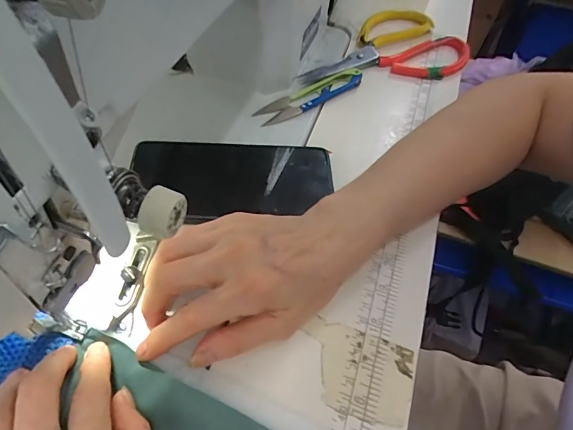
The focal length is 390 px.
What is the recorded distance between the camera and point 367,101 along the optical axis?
0.394 m

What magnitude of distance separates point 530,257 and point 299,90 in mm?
420

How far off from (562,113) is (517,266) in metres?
0.335

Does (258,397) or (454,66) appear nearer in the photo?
(258,397)

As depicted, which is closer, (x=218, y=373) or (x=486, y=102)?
(x=218, y=373)

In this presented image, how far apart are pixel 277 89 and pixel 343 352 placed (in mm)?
255

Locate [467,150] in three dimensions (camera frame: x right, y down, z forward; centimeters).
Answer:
(13.7, -4.9, 31.0)

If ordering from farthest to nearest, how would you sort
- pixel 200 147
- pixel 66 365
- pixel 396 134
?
pixel 396 134
pixel 200 147
pixel 66 365

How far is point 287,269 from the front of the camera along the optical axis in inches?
9.22

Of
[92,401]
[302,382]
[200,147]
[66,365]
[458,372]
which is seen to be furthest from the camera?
[458,372]

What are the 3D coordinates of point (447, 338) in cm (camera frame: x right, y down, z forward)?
(29.7, 23.0, 75.7)

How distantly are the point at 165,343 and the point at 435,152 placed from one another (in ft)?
0.757

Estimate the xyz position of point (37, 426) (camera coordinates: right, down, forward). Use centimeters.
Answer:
(-11.3, 9.6, 17.2)

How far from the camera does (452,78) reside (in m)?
0.434

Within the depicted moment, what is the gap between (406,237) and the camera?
0.313 meters

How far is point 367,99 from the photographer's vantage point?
0.396m

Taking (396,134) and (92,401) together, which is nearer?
(92,401)

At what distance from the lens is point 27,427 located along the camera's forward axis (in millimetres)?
170

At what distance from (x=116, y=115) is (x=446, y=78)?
1.243 ft

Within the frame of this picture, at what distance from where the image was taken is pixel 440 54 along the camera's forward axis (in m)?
0.460

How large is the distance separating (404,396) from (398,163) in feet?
0.522

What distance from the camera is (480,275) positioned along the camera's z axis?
60.3cm

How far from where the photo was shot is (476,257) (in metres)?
0.600
